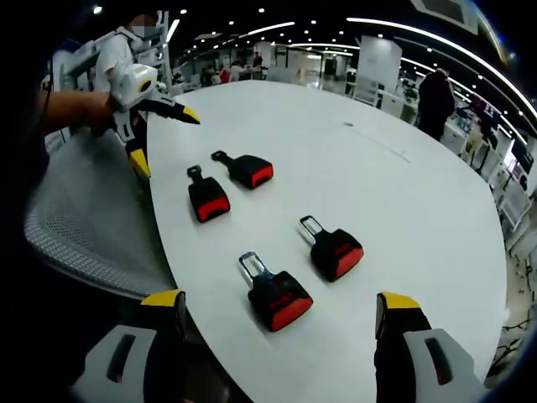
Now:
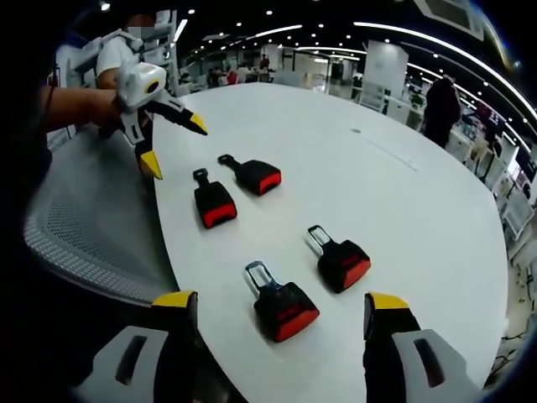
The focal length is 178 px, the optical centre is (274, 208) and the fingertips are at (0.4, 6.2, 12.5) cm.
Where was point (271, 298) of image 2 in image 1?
[264, 288]
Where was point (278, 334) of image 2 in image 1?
[272, 323]
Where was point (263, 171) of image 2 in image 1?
[256, 165]
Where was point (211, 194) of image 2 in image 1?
[204, 189]
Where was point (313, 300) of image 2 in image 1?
[306, 288]
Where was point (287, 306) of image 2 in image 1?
[280, 295]
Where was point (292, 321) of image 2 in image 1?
[285, 310]
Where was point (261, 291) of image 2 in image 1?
[254, 281]
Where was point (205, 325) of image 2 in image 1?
[200, 317]
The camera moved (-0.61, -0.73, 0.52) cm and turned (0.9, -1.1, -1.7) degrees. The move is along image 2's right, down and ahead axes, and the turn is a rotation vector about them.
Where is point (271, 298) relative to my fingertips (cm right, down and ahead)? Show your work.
In image 1: (264, 288)
Lens distortion: small
Without the rotation = (264, 288) rotated by (-0.9, 1.1, 1.7) degrees = (265, 291)
Shift in y = 291 - 298 = -7 px, too small to triangulate
Depth by eye ≈ 15.7 cm
Right of the camera ≈ -0.2 cm
Down from the camera ≈ 8.8 cm
From the fingertips = (right, down, depth) - fingertips = (-0.2, 8.8, 15.7) - (0.4, 6.2, 12.5) = (-0.6, 2.6, 3.2) cm
Between the fingers? no
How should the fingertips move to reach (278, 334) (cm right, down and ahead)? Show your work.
In image 1: (272, 323)
Lens distortion: too large to triangulate
Depth by eye ≈ 13.4 cm
Right of the camera ≈ 0.4 cm
Down from the camera ≈ 11.6 cm
From the fingertips = (right, down, depth) - fingertips = (0.4, 11.6, 13.4) - (0.4, 6.2, 12.5) = (0.0, 5.4, 0.9) cm
Between the fingers? no
